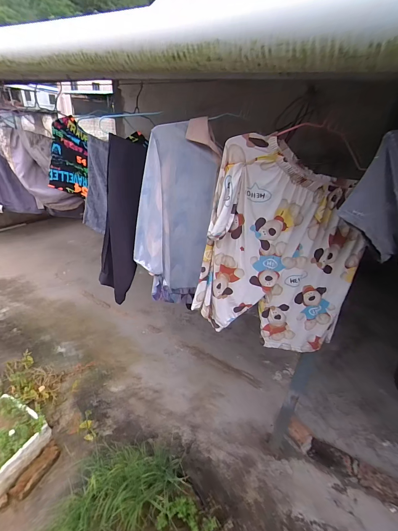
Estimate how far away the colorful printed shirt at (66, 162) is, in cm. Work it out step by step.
Endpoints: (69, 115), (69, 193)
True size ≈ 29.2 cm
Size in pixels = 193 - 115 = 78 px
Focal length ≈ 260 px
Depth = focal length × true size / size in pixels = 260 × 29.2 / 78 = 97.3 cm
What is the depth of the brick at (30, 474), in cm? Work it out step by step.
Endpoints: (56, 444), (11, 498)
True size ≈ 34.1 cm
Size in pixels = √((56 - 11)² + (498 - 444)²) = 70 px
Depth = focal length × true size / size in pixels = 260 × 34.1 / 70 = 126.7 cm
